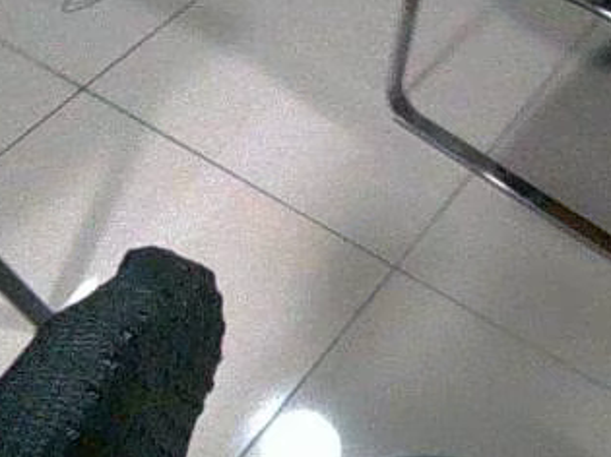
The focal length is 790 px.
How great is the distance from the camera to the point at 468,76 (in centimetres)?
110.5

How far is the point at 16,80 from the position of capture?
1236mm

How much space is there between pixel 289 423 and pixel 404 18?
0.487 m

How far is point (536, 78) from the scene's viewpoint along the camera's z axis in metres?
1.081

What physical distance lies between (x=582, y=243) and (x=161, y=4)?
0.774 meters

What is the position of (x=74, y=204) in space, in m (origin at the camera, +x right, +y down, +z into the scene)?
(-0.299, -0.032, 1.076)

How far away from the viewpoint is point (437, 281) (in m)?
0.924

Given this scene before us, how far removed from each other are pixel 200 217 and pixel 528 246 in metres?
0.416

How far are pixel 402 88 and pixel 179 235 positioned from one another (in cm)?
35.0

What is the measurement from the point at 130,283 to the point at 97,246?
0.970 m

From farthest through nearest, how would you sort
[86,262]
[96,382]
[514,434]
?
[86,262] > [514,434] > [96,382]

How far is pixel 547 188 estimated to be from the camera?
0.975 metres

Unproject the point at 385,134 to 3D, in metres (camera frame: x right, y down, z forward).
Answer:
(0.109, -0.128, 1.064)

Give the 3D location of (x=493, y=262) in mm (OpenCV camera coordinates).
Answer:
(227, 41, 926)

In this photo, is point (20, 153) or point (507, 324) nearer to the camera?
point (507, 324)

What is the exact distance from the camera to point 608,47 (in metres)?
1.093

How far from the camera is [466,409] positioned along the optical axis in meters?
0.836

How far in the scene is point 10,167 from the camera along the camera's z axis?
112.8cm

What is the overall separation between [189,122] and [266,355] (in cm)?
38.8

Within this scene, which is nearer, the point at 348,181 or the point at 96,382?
the point at 96,382

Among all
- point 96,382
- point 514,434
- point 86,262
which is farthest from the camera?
point 86,262

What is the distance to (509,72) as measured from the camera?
1.097 meters
